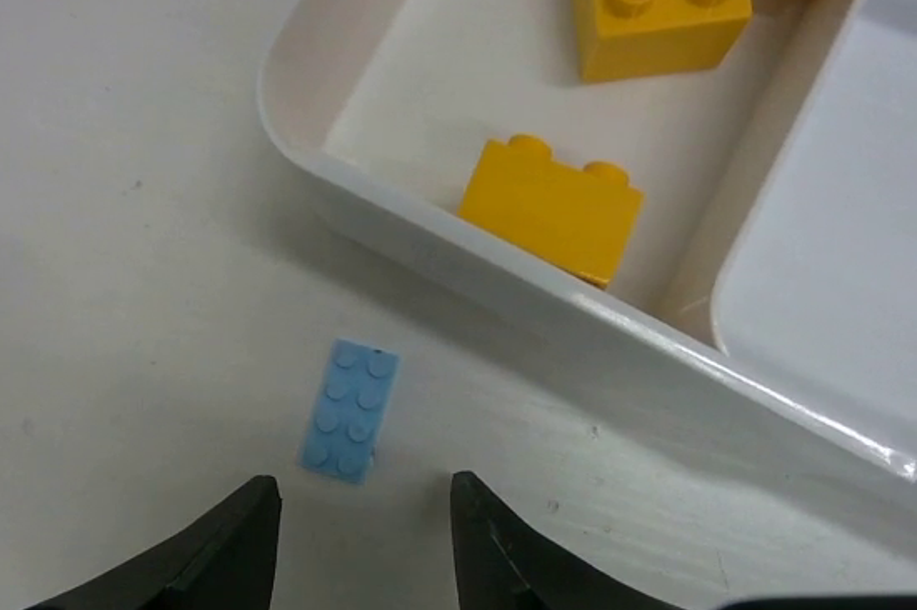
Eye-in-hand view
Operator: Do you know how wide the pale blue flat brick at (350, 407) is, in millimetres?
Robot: I'd put it at 16mm.
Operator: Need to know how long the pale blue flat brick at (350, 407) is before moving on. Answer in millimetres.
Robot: About 32mm.
